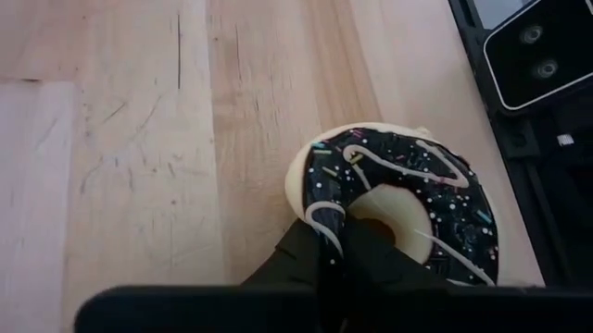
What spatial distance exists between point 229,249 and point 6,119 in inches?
3.02

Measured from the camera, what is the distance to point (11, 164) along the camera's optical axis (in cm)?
8.6

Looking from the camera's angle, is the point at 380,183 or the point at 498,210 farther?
the point at 498,210

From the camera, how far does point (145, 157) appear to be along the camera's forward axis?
9.7cm

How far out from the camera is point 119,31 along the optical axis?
0.106 m

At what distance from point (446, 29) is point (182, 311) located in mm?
177

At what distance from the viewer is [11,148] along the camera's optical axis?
0.087m

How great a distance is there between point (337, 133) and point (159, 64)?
69mm

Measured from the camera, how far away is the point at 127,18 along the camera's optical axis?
0.356ft

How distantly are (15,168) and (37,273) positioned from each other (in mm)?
31

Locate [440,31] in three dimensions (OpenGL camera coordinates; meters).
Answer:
(0.074, 0.072, -0.155)

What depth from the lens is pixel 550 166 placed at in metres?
0.146

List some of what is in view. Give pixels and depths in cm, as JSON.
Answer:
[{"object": "chocolate-glazed donut", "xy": [395, 199], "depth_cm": 9.6}]

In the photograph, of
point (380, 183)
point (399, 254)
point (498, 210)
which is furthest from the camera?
point (498, 210)

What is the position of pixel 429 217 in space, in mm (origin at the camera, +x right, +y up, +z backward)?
(41, -15, -94)

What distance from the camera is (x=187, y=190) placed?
0.098 meters

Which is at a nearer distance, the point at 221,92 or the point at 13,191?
the point at 13,191

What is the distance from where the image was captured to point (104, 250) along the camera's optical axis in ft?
0.283
